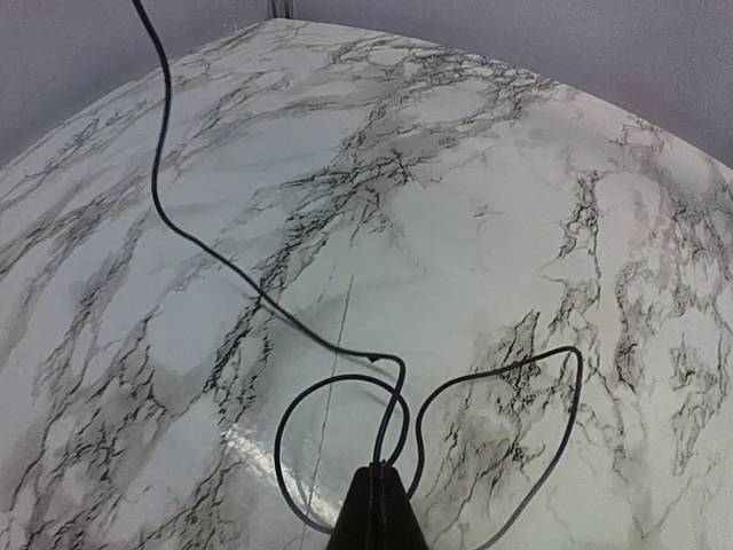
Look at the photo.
Tell which is farther away: the spot at (360,240) or the spot at (183,180). Answer: The spot at (183,180).
The spot at (512,445) — depth, in centimeters? Answer: 13cm.
Is distance camera to the spot at (269,172) smaller than 10cm? Answer: No.
